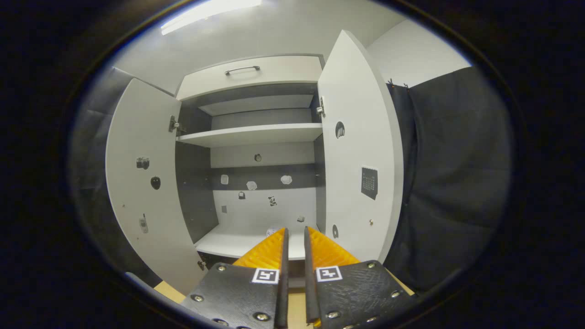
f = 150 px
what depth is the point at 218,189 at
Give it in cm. Around 63.6 centimeters.
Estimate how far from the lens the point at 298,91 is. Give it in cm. Around 43.6 centimeters.
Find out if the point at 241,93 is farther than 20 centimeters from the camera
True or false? True.
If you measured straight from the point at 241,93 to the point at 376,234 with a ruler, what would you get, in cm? Around 53.7 centimeters.
